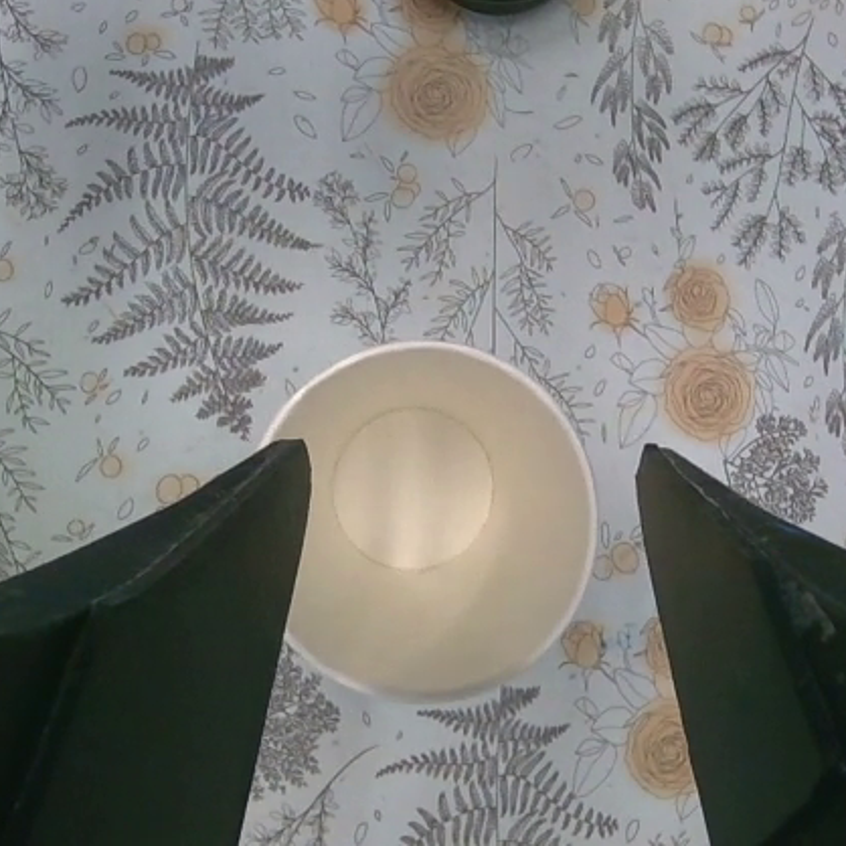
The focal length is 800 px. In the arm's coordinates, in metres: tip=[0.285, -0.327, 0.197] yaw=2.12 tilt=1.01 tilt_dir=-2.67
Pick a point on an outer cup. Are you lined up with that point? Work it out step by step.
Outer cup: pixel (417, 614)
Where the gripper would land if lowered vertically: (428, 466)
Error right in the picture: about -0.006 m
Error up in the picture: about -0.043 m
Picture right, in the arm's axes = (cos(yaw), sin(yaw)) = (cos(2.12), sin(2.12)) = (-0.522, 0.853)
Picture up, in the arm's axes = (-sin(yaw), cos(yaw)) = (-0.853, -0.522)
Move = error right * picture right + error up * picture up = -0.006 * (-0.522, 0.853) + (-0.043) * (-0.853, -0.522) = (0.040, 0.017) m
New position = tip + move = (0.285, -0.327) + (0.040, 0.017) = (0.325, -0.310) m
Distance to move = sqrt(0.040^2 + 0.017^2) = 0.043 m
Lined up (within 0.02 m)? 0.043 >= 0.02, so no
